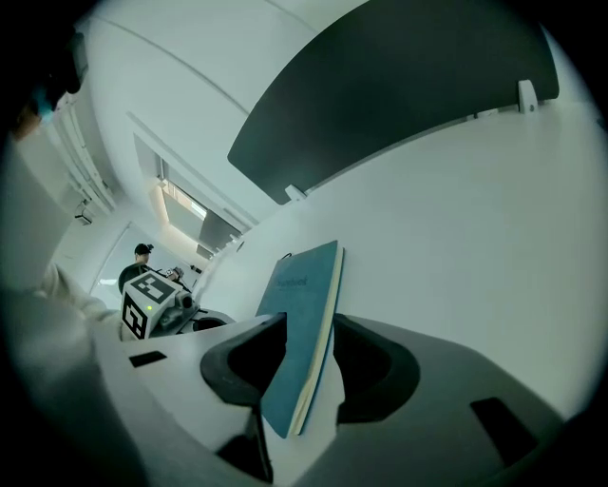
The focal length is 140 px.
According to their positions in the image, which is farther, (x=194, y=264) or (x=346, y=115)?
(x=194, y=264)

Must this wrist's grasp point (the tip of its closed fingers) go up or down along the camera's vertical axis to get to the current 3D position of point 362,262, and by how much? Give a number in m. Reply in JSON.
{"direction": "up", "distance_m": 0.030}

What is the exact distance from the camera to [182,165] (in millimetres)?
558

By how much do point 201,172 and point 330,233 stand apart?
77.4 cm

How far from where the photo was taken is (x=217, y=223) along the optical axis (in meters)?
0.792

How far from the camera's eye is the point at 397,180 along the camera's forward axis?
0.645 feet

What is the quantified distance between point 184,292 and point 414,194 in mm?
359

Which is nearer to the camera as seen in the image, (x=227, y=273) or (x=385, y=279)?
(x=385, y=279)

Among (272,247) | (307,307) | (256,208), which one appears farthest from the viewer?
(256,208)

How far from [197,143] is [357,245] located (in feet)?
2.482

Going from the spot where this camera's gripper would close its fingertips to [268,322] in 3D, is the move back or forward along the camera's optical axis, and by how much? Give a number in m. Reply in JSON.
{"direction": "back", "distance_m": 0.021}

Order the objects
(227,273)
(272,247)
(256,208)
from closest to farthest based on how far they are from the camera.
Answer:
(272,247) → (227,273) → (256,208)

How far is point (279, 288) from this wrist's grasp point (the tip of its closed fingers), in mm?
118

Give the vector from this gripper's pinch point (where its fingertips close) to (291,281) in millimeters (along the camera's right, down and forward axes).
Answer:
(-17, 3, 102)

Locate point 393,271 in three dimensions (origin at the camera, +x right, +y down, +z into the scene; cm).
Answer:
(8.9, 2.8, 13.3)

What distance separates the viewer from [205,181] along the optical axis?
63.9 cm

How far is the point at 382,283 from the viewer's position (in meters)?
0.134

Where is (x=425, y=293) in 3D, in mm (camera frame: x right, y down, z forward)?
(103, 43, 100)

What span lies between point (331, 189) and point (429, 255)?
0.886 feet

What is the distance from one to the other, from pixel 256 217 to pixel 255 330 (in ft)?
2.583

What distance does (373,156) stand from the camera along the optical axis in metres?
0.272

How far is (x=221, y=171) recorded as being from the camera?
571mm

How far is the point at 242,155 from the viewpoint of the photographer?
0.350m

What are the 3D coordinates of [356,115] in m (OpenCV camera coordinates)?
(0.093, -0.240, 0.207)

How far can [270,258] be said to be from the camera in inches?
14.10

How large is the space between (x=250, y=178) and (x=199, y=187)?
20.17 inches
